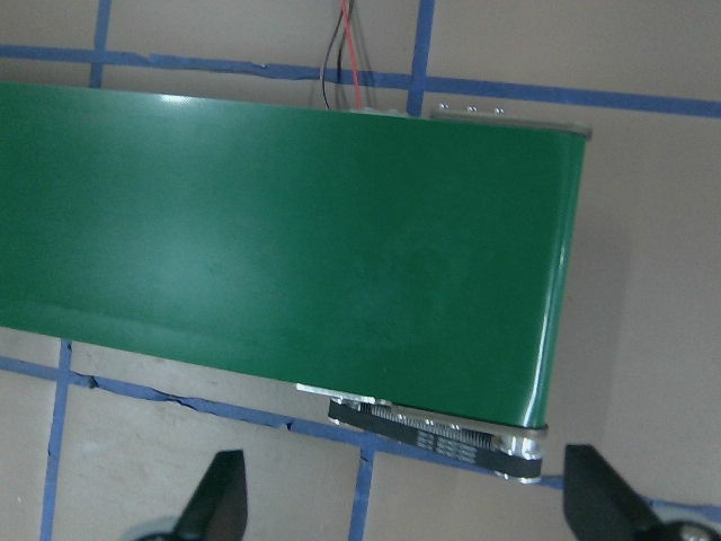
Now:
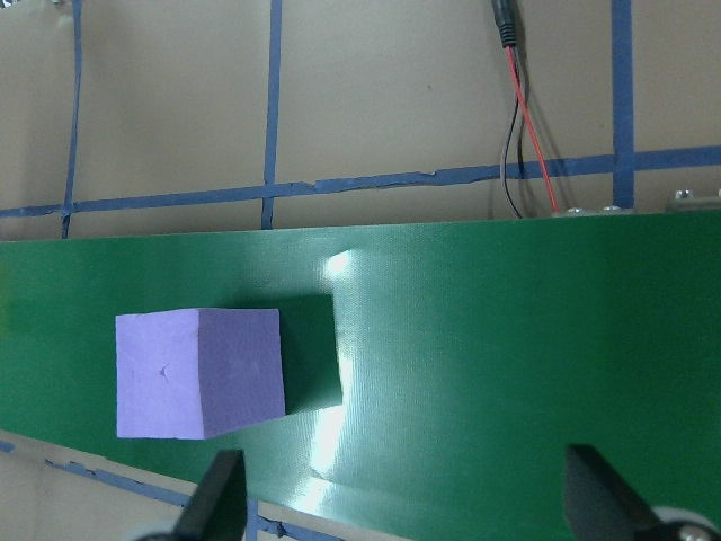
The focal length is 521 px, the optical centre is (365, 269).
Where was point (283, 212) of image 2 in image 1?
[112, 80]
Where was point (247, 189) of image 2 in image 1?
[75, 51]
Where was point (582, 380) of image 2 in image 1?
[354, 241]
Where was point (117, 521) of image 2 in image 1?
out of view
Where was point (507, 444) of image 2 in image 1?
[293, 289]
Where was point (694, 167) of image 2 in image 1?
[465, 95]
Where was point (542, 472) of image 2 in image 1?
[317, 310]
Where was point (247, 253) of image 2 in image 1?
[71, 109]
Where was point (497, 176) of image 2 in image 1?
[317, 77]
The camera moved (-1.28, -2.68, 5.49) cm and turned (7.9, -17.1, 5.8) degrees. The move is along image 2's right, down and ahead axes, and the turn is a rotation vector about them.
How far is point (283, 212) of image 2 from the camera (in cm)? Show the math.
Same point in image 1: (112, 80)
Lens distortion: small
Corrected for the turn = (112, 80) rotated by (-7.9, 17.1, -5.8) degrees = (278, 187)
Shift in y = 187 - 212 = -25 px
Pixels from centre = 187 - 269 = -82 px
Depth = (focal length * move down - pixels from centre * move ahead) / shift = (521 * (-2.68) - (-82) * 5.49) / (-25) = (-1396.28 - (-450.18)) / (-25) = -946.1 / (-25) = 37.8 cm
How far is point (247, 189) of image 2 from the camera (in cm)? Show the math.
Same point in image 1: (75, 51)
Lens distortion: small
Corrected for the turn = (75, 51) rotated by (-7.9, 17.1, -5.8) degrees = (248, 168)
Shift in y = 168 - 189 = -21 px
Pixels from centre = 168 - 269 = -101 px
Depth = (focal length * move down - pixels from centre * move ahead) / shift = (521 * (-2.68) - (-101) * 5.49) / (-21) = (-1396.28 - (-554.49)) / (-21) = -841.79 / (-21) = 40.1 cm
